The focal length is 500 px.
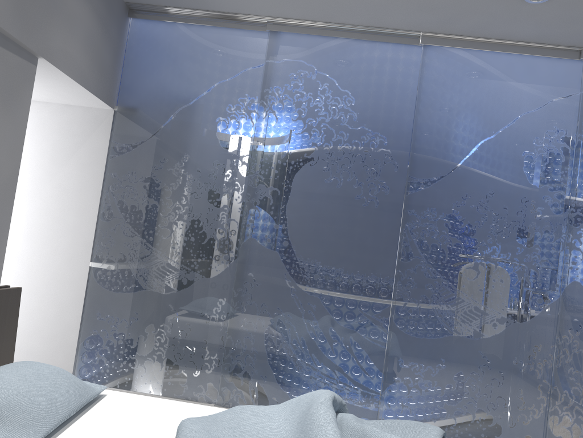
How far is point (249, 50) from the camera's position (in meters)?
3.57

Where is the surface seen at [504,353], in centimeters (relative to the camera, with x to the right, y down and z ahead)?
(138, 87, 326)

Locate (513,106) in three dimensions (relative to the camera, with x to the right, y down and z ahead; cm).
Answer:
(148, -75, 337)

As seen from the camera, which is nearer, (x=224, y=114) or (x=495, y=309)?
(x=495, y=309)

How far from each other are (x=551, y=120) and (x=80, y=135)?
326 cm

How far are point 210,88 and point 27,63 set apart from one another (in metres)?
1.26

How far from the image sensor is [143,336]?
3.48 meters

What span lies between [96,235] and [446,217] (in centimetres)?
241

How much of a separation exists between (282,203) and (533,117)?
5.80 ft

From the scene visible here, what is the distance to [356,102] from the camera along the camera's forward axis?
11.4 ft

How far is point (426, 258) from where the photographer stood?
3.34m

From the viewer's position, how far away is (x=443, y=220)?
335cm

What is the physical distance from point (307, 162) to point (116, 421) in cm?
206

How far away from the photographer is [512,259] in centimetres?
330

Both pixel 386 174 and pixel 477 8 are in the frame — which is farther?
pixel 386 174

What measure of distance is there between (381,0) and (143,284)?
7.94 feet

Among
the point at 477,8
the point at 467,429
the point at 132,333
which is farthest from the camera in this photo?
the point at 132,333

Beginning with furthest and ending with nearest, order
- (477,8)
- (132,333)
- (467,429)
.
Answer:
(132,333)
(467,429)
(477,8)

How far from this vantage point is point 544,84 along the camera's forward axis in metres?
3.37

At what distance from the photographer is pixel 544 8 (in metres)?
2.93

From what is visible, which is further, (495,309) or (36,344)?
(36,344)

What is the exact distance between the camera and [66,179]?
362cm

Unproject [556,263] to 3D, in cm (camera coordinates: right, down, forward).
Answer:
(172, 29, 328)
